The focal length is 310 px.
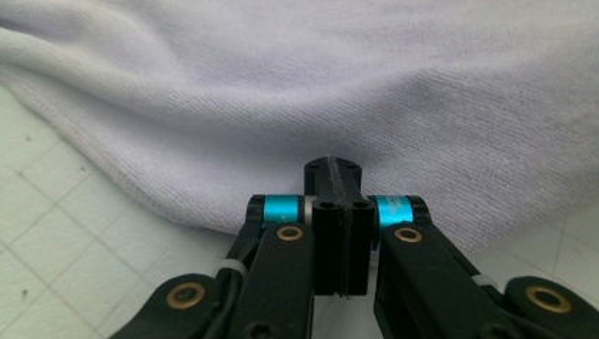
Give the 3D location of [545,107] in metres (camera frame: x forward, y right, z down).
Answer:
(0.110, 0.088, -0.022)

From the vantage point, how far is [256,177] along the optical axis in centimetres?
10.8

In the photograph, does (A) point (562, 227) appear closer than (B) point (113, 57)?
Yes

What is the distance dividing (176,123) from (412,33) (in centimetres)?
12.7

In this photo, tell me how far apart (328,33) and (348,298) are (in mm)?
129

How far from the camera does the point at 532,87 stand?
0.115m

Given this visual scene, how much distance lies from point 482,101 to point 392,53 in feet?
0.177

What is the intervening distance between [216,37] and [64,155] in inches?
3.42

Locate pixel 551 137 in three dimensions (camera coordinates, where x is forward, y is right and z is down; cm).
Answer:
(10.4, 8.5, -1.1)

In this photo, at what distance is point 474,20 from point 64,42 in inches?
8.50

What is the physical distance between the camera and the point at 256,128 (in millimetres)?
110

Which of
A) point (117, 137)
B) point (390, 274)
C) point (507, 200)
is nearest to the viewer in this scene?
point (390, 274)

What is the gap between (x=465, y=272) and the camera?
0.060 m

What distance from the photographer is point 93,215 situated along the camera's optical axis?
0.116 m

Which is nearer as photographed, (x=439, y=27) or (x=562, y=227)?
(x=562, y=227)

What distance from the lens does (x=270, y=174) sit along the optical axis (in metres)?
0.109

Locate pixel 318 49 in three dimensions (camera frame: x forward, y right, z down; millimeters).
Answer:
(151, 9, -59)

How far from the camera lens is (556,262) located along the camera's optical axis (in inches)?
4.35

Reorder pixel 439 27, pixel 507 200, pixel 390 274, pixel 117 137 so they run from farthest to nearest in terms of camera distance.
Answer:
pixel 439 27 → pixel 117 137 → pixel 507 200 → pixel 390 274

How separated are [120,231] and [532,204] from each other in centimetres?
14.0

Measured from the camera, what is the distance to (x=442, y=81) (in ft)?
0.381

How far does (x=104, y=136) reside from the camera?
133mm

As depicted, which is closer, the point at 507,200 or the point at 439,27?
the point at 507,200
